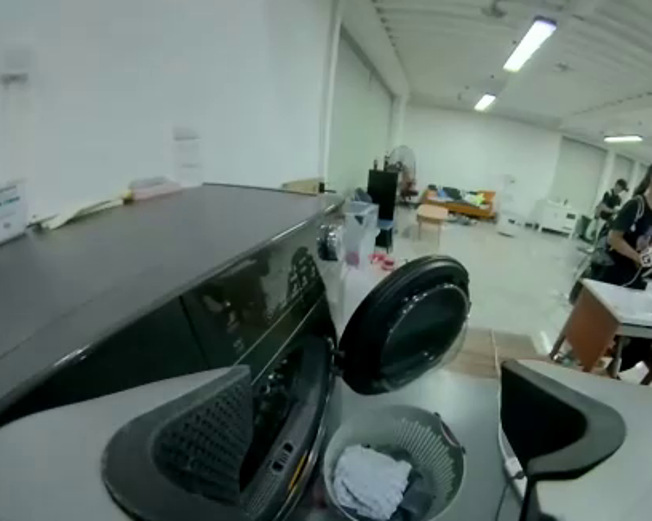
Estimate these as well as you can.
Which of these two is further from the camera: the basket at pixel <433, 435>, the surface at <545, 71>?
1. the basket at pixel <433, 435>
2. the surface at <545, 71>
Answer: 2.
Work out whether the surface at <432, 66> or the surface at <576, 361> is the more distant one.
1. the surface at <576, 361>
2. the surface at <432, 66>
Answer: 2.
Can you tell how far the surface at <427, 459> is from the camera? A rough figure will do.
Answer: 0.6 m
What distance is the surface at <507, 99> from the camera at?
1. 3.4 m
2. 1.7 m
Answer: 1.
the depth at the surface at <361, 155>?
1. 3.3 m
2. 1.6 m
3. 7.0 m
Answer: 1.
